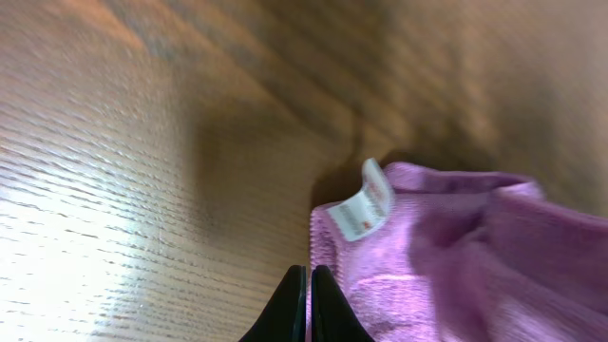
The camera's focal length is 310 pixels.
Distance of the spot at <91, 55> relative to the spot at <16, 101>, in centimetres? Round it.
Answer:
3 centimetres.
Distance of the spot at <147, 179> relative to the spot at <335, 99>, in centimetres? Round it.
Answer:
10 centimetres.
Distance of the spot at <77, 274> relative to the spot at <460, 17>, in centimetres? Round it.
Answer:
23 centimetres.
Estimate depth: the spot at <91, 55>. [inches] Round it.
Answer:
5 inches.
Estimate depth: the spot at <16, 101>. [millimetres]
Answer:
112 millimetres.
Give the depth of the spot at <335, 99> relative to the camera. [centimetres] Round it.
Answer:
16 centimetres.
